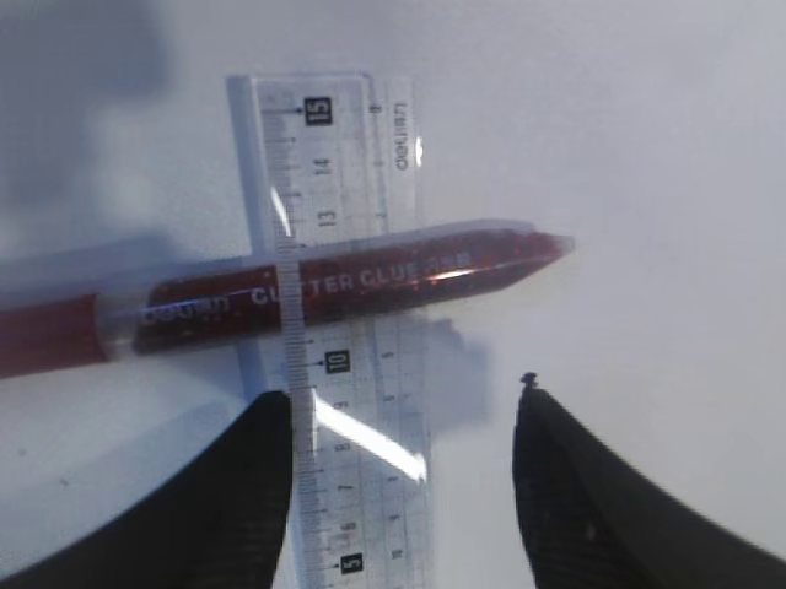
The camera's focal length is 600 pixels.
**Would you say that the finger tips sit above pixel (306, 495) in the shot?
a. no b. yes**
b

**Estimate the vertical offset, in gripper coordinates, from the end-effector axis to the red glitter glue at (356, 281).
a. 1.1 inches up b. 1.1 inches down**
a

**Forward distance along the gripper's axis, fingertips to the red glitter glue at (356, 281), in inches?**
0.4 inches

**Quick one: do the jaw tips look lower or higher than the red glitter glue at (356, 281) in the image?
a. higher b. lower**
b

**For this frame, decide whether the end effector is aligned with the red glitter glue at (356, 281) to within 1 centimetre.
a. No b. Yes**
a

